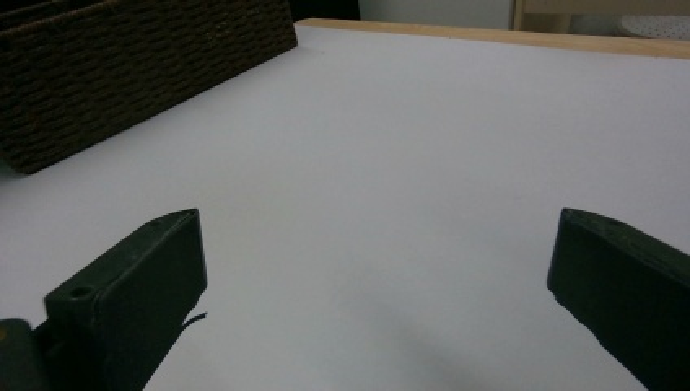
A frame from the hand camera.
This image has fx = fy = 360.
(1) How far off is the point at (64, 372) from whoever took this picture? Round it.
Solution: 6 centimetres or so.
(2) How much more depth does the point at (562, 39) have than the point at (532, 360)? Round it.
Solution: Just about 27 centimetres.
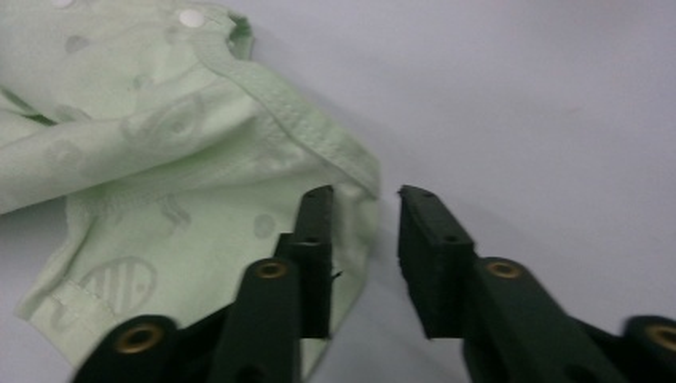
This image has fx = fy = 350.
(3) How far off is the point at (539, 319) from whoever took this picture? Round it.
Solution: 6 centimetres or so.
